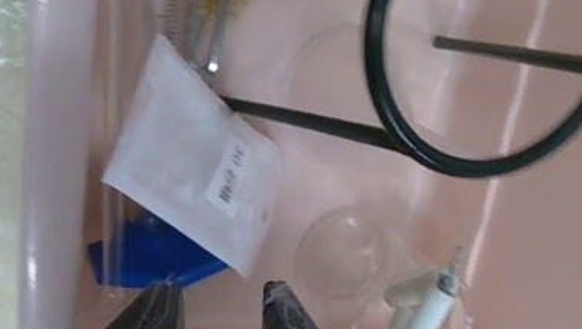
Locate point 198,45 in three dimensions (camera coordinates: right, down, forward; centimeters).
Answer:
(-3.8, -4.8, 26.7)

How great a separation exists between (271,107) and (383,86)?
0.10m

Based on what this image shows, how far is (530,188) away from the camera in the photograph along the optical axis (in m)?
0.28

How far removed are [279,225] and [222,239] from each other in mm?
64

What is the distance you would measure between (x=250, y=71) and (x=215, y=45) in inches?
0.85

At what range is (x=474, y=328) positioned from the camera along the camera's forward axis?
1.018ft

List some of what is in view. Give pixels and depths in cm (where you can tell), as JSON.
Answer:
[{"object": "round clear glass", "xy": [348, 247]}, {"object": "white packet", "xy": [195, 155], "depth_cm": 23.8}]

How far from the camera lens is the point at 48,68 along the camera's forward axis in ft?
0.40

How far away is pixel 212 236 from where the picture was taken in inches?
9.74

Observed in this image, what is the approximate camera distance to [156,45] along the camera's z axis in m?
0.23

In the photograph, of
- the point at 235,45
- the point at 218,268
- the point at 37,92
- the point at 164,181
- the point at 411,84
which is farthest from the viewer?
the point at 411,84

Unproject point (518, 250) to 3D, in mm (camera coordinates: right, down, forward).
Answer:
(98, 37, 288)

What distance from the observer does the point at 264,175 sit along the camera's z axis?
0.28 metres

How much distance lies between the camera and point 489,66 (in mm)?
309

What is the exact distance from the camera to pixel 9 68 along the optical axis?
0.819 ft

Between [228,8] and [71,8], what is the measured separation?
6.04 inches

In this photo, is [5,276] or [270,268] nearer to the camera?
[5,276]
